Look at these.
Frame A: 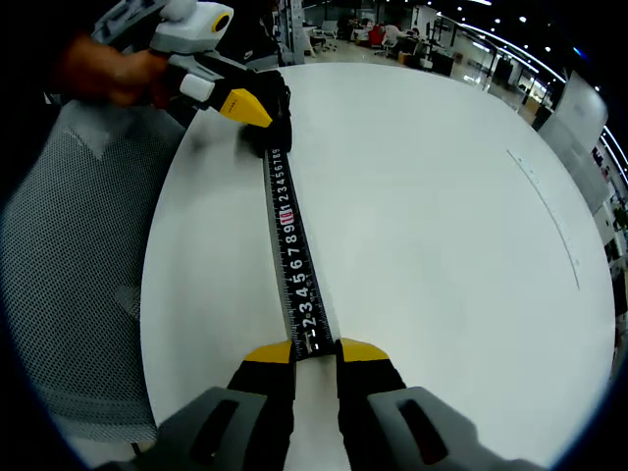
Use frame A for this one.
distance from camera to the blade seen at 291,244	0.144 meters
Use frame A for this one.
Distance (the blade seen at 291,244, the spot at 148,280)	0.145 meters
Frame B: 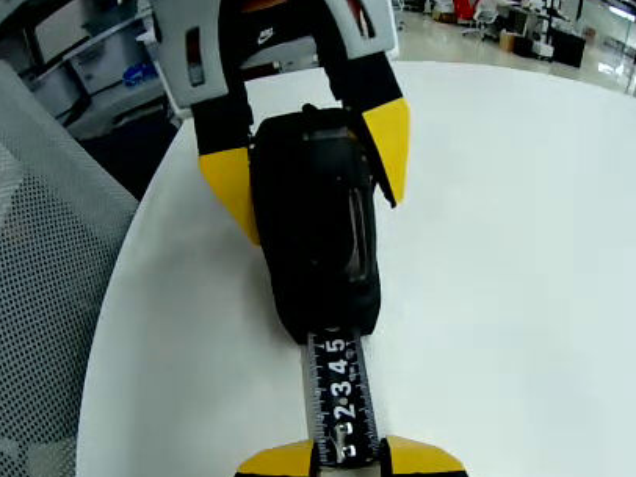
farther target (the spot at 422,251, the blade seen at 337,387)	The spot at 422,251
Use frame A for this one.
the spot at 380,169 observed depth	0.198 meters
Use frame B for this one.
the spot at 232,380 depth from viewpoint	0.140 meters
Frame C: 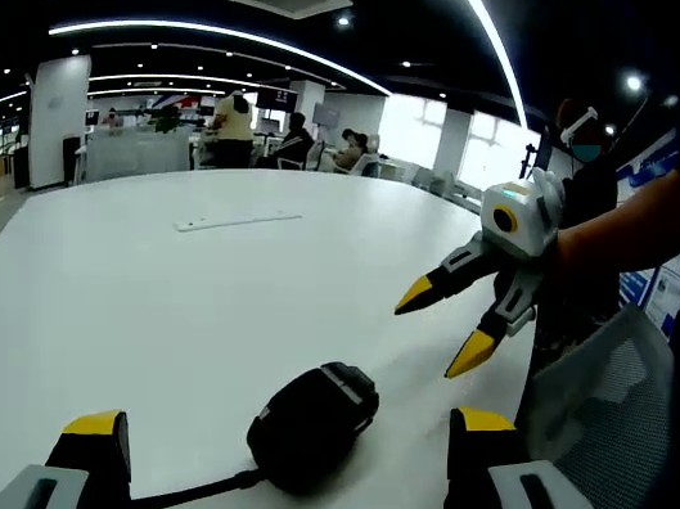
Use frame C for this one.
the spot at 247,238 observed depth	0.450 meters
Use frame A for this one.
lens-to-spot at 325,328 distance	0.115 meters
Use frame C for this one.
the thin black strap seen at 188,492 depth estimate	0.105 meters
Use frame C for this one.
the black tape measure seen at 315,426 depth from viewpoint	0.123 meters
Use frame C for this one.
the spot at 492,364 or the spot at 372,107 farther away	The spot at 372,107
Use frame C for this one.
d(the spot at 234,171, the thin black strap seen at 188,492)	0.985 meters
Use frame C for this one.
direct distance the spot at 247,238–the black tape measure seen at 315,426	0.378 meters
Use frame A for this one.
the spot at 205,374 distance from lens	0.113 meters
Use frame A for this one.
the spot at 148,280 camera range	0.146 meters
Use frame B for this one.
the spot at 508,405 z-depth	0.112 meters
